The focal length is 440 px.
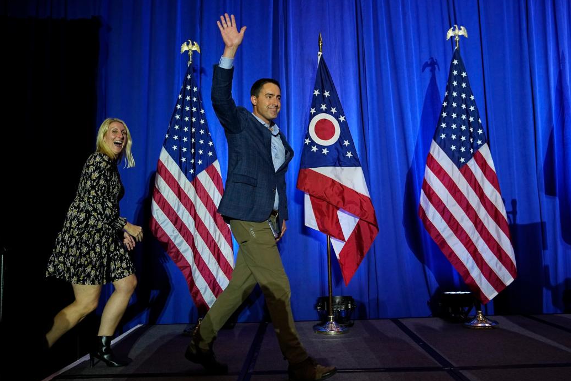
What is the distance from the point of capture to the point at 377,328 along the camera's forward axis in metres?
3.65

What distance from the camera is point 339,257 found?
3.64 meters

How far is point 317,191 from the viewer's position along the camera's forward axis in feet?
11.9

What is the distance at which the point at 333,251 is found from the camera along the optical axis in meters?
4.29

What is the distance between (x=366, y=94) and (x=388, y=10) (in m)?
0.95

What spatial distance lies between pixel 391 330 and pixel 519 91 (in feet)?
9.03

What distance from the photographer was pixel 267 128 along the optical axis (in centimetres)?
243

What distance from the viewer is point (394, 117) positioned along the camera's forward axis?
4383mm

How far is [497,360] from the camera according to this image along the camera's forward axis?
100 inches

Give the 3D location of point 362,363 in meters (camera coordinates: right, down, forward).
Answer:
(0.46, 1.02, 2.58)

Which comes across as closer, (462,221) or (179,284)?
(462,221)

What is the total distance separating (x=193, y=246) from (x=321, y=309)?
1278mm

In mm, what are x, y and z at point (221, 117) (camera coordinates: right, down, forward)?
(-315, -362, 2231)

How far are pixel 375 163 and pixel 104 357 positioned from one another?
2.87 metres

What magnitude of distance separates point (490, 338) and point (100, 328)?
266 cm

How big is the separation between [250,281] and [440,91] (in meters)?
3.07

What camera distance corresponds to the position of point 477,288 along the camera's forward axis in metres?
3.52

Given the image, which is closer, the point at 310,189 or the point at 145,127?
the point at 310,189

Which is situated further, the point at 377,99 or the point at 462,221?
the point at 377,99

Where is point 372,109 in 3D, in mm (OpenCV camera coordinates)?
(876, -810, 4411)

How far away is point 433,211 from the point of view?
12.0ft
